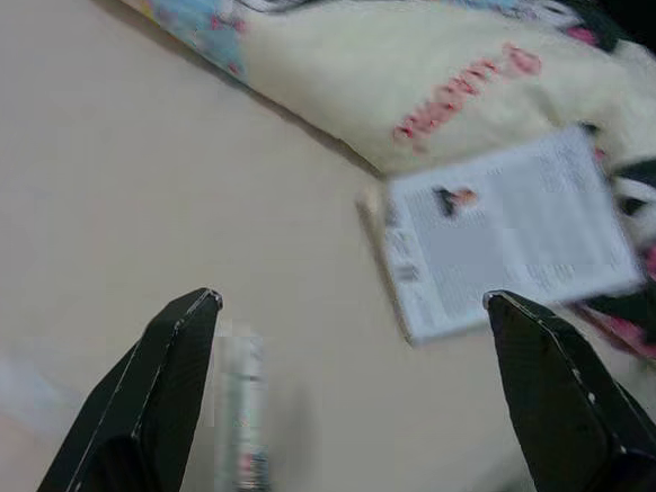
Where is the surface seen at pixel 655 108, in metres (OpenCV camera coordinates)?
(0.284, -0.120, 0.398)

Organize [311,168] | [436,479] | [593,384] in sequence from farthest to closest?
[311,168], [436,479], [593,384]

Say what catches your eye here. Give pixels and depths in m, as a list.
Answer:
- booklet [503,248]: 0.395 m
- tube [245,428]: 0.329 m

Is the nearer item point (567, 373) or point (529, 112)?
point (567, 373)

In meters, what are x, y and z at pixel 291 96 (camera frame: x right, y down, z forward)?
(-0.037, -0.151, 0.460)

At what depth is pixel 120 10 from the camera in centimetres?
55.0

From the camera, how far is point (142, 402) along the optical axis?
0.232ft

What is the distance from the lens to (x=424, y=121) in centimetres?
41.7

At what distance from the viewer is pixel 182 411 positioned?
83mm

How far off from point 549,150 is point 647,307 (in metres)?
0.155

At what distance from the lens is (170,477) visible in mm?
76

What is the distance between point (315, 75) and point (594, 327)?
1.145 feet

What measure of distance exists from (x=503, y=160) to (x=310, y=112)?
19.0 cm

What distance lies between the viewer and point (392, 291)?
0.407 meters

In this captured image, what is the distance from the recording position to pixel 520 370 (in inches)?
3.81

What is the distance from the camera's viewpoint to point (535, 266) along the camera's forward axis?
0.388m

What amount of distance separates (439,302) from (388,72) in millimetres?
213

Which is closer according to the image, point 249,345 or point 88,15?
point 249,345
